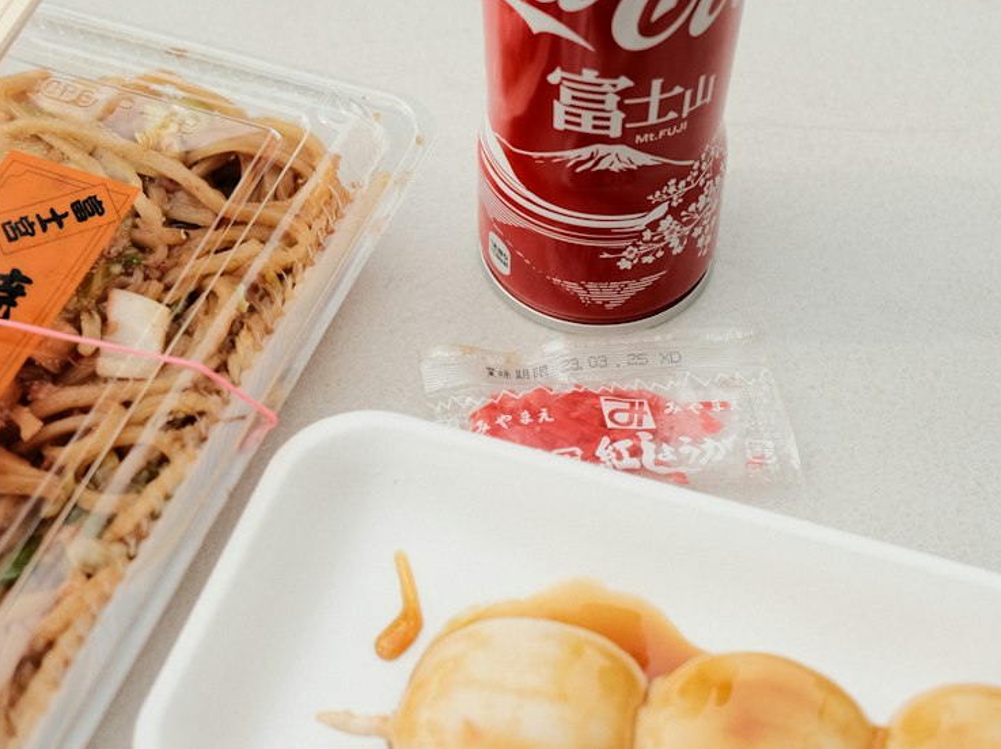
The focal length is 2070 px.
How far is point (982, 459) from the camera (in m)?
0.45
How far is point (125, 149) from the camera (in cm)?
45.2
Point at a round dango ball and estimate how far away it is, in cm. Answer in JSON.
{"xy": [512, 738], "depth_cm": 37.5}
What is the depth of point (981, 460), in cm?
45.2
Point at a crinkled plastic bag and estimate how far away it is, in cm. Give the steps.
Location: (626, 400)
Opposite edges: (424, 380), (789, 425)
Size in the image = sqrt((789 - 424)^2 + (425 - 380)^2) = 368 px
Real size ≈ 8.1 cm
Depth = focal length * real size / size in the image = 2070 * 8.1 / 368 = 45.6 cm
